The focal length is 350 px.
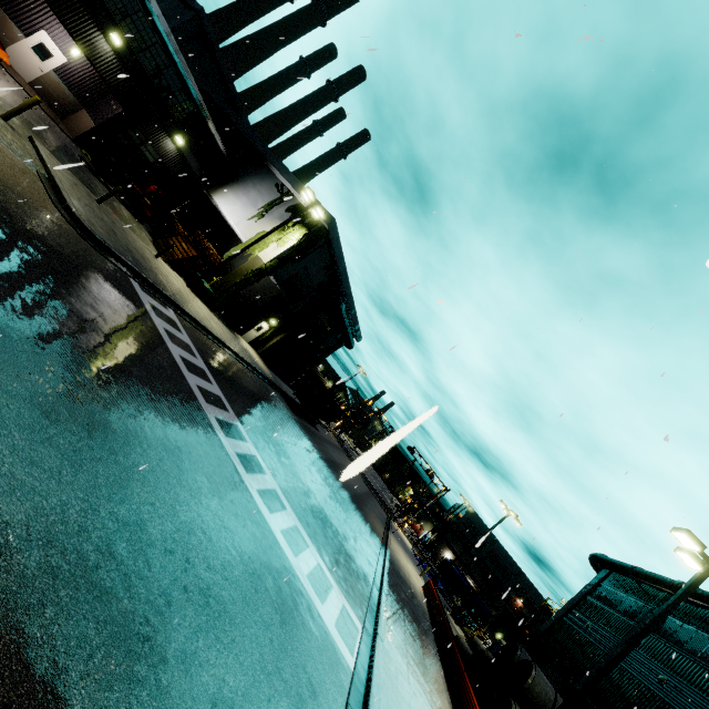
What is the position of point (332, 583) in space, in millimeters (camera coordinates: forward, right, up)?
(11523, -702, -7436)

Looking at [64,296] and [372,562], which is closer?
[64,296]

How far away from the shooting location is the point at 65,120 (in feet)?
70.5

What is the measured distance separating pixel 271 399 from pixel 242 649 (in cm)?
2004

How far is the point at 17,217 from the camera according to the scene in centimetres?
847

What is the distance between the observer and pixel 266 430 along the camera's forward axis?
17312mm

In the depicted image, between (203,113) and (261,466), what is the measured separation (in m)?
24.1

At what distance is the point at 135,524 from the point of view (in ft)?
17.6

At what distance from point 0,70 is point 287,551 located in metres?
24.2

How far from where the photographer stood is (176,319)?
15766mm

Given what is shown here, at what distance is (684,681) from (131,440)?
29528mm

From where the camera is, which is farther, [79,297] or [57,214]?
[57,214]

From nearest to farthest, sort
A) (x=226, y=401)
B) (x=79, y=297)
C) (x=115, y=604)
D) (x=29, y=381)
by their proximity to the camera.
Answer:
(x=115, y=604) < (x=29, y=381) < (x=79, y=297) < (x=226, y=401)

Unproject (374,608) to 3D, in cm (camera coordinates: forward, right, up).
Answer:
(1366, 79, -980)

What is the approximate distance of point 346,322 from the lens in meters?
36.9

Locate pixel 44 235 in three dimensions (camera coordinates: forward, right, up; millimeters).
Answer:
(9203, -8038, 3092)

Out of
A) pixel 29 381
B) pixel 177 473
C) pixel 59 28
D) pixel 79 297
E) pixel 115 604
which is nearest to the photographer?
pixel 115 604

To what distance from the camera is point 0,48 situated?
43.0 ft

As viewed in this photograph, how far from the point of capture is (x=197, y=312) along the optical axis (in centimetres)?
1977

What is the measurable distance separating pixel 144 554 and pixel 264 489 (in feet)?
21.5

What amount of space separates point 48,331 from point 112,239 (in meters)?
9.00

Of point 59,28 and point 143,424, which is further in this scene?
point 59,28

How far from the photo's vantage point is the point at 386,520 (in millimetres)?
43500
